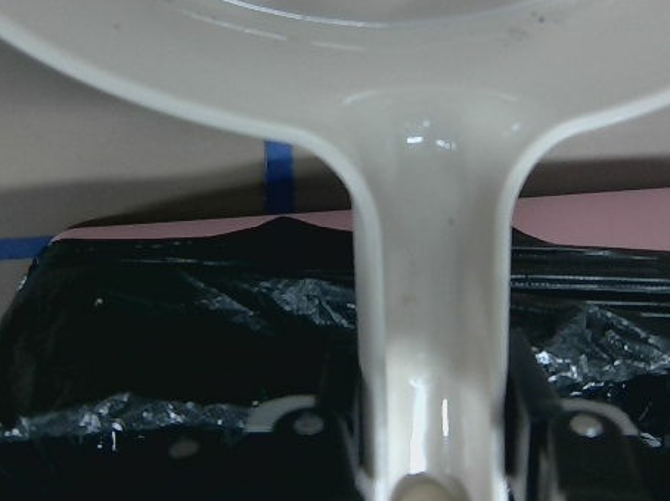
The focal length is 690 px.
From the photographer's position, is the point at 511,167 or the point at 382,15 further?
the point at 382,15

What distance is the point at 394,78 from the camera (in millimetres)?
155

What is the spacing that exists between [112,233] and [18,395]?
7.7cm

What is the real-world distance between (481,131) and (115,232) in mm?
148

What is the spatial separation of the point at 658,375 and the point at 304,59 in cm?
12.9

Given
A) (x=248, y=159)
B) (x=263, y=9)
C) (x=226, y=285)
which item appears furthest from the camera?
(x=248, y=159)

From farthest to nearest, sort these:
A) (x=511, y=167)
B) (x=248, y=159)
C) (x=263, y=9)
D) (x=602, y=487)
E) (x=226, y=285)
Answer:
(x=248, y=159) → (x=226, y=285) → (x=263, y=9) → (x=511, y=167) → (x=602, y=487)

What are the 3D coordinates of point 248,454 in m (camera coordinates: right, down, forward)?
(-0.013, 0.030, 0.105)

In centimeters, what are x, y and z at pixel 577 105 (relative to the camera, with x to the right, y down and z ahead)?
(5.0, -3.0, 13.8)

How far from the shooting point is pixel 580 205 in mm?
266

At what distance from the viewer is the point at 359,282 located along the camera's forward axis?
14.1 cm

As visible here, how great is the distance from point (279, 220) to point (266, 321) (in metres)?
0.057

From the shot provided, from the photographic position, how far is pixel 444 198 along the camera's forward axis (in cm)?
14.2

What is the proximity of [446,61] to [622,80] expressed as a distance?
0.041 metres

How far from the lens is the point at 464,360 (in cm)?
13.9

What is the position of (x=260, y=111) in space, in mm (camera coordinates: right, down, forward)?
(-15, -27, 135)

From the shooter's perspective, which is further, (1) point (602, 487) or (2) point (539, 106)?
(2) point (539, 106)

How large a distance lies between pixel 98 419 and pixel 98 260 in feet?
0.211

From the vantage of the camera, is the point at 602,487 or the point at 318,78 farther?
the point at 318,78

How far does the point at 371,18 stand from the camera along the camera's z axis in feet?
0.579

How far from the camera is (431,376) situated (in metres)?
0.141

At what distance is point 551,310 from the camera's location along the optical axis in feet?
0.621

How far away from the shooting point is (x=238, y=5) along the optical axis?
0.576ft
